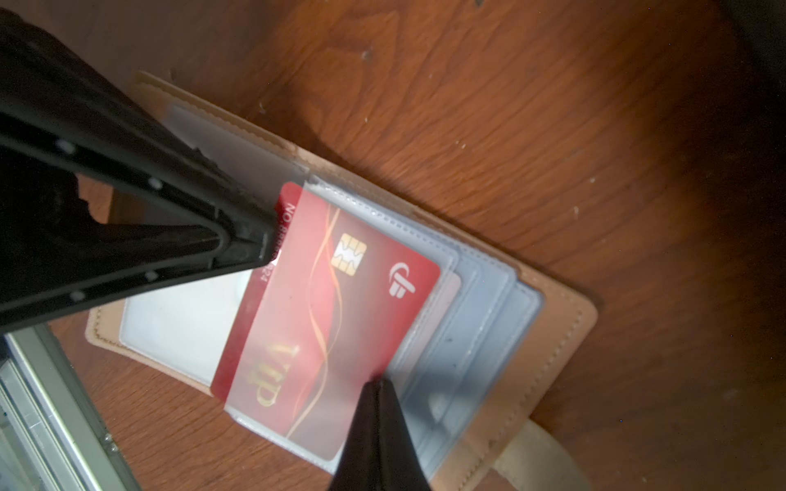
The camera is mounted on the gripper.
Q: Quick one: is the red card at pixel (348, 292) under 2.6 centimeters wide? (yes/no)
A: No
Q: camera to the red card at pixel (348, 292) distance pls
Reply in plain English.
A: The distance from the camera to the red card at pixel (348, 292) is 8.7 centimeters.
